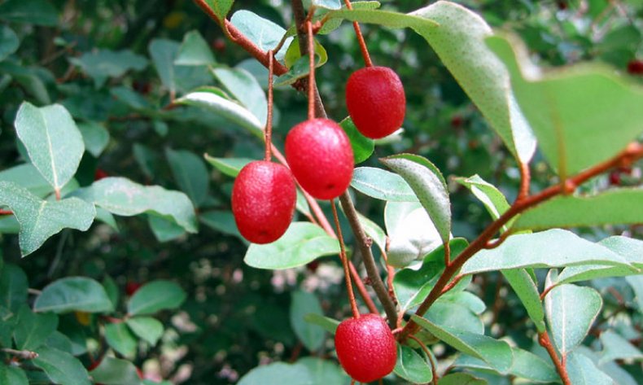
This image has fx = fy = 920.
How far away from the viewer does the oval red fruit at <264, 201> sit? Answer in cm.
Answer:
15.8 centimeters
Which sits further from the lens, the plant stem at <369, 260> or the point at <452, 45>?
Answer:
The plant stem at <369, 260>
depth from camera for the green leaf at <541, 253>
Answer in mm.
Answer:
175 millimeters
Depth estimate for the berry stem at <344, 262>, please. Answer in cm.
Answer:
18.1 centimeters
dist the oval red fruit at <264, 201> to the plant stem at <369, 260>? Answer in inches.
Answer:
1.7 inches
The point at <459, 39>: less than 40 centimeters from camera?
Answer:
Yes
